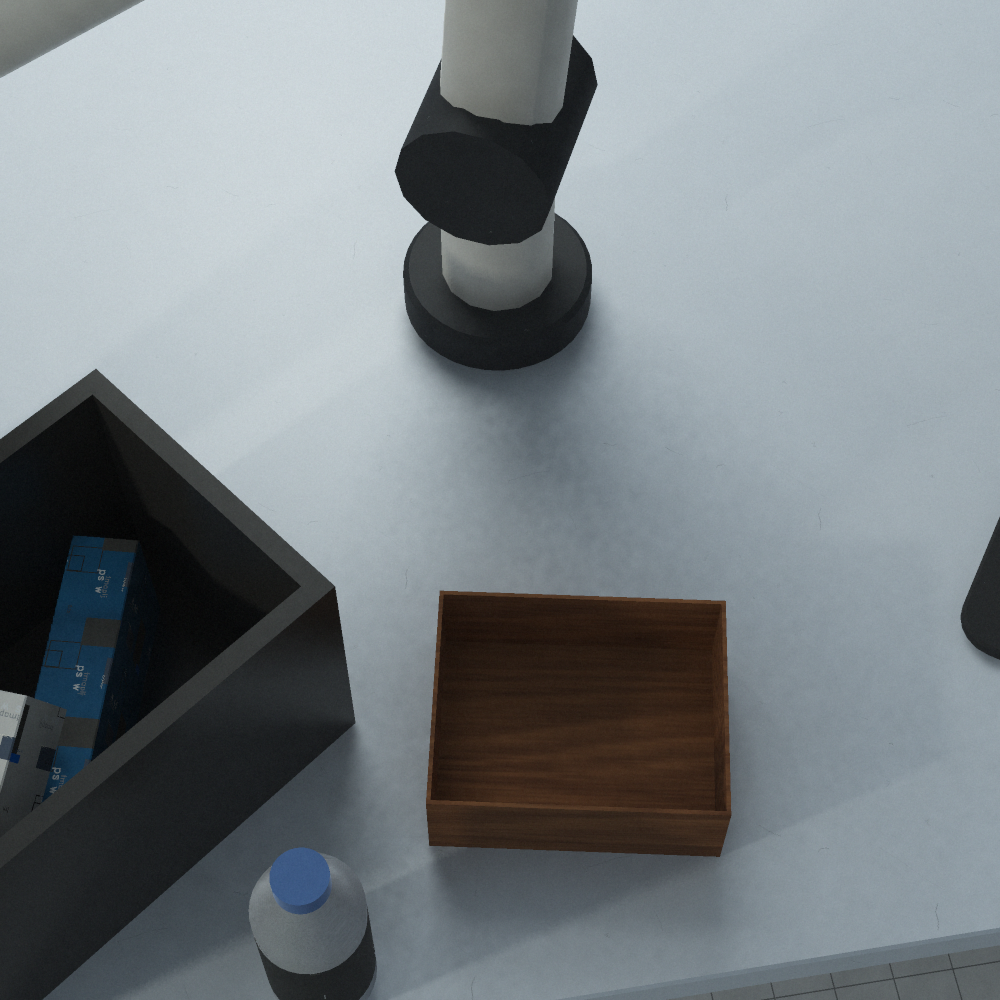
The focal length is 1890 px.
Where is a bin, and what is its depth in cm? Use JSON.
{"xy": [580, 724], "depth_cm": 114.1}
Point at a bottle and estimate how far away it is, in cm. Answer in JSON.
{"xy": [313, 928], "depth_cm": 95.0}
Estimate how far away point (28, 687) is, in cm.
115.3
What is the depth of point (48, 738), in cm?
101.0
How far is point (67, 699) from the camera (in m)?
1.055
